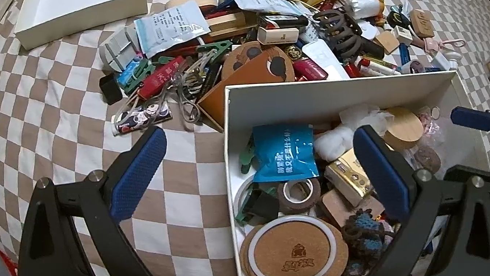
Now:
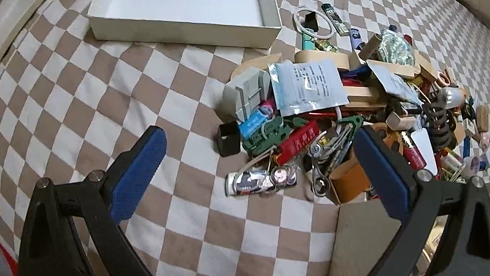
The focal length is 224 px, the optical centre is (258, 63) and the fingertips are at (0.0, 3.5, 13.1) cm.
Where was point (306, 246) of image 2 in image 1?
[193, 177]
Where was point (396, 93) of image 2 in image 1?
[259, 8]
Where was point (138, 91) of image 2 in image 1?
[52, 74]
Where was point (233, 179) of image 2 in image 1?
[114, 119]
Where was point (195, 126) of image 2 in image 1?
[89, 86]
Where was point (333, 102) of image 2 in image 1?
[192, 34]
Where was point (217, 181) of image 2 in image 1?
[106, 125]
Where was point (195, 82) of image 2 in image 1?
[89, 55]
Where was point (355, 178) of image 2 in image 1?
[219, 98]
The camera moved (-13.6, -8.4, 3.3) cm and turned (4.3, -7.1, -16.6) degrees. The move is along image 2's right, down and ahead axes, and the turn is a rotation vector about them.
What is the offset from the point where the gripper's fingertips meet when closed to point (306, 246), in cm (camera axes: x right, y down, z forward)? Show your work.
Match in image 1: (193, 177)
Lens distortion: too large to triangulate
Depth ~ 18.7 cm
Right of the camera ~ 5.4 cm
Down from the camera ~ 20.7 cm
Offset = (right, down, depth) - fingertips = (5.4, 20.7, 18.7) - (0.0, 3.5, 13.1) = (5.4, 17.2, 5.6) cm
Between the fingers? no
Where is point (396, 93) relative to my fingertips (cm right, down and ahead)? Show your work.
Match in image 1: (259, 8)
Lens distortion: too large to triangulate
Depth ~ 26.5 cm
Right of the camera ~ 19.1 cm
Down from the camera ~ 4.0 cm
Offset = (right, down, depth) - fingertips = (19.1, 4.0, 26.5) - (0.0, 3.5, 13.1) = (19.1, 0.5, 13.4) cm
Between the fingers? no
